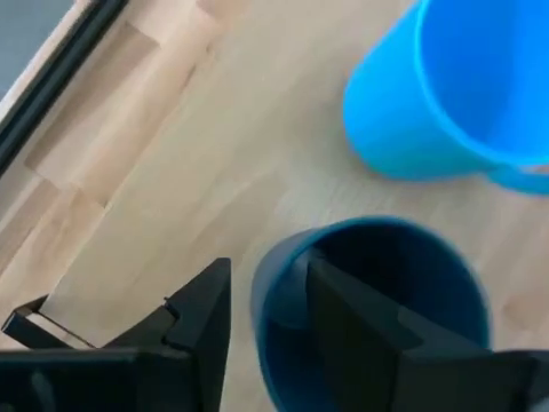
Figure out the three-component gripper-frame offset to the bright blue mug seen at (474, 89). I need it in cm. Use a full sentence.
Your fingertips get to the bright blue mug seen at (474, 89) if you move the hand 11.6 cm to the right, 4.9 cm up and 11.0 cm forward.
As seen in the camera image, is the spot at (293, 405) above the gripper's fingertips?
No.
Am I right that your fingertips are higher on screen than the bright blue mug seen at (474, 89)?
No.
